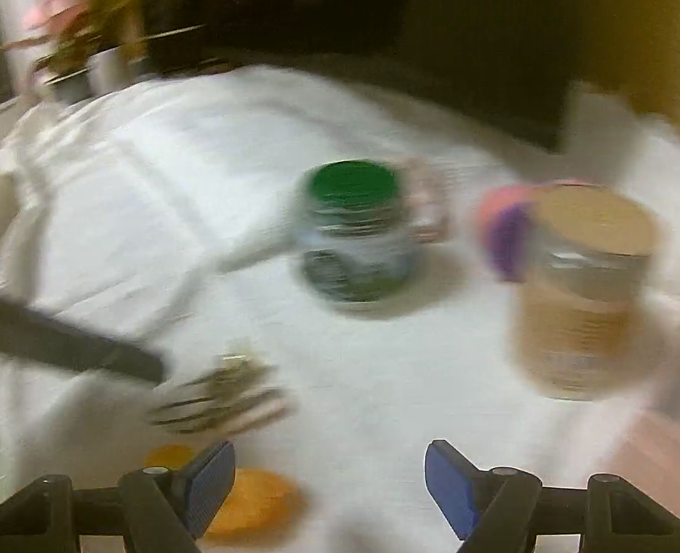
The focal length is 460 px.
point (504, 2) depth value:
29.5 cm
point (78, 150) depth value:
60.2 cm
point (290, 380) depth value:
26.4 cm
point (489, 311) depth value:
30.4 cm
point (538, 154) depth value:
38.9 cm
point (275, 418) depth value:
24.4 cm
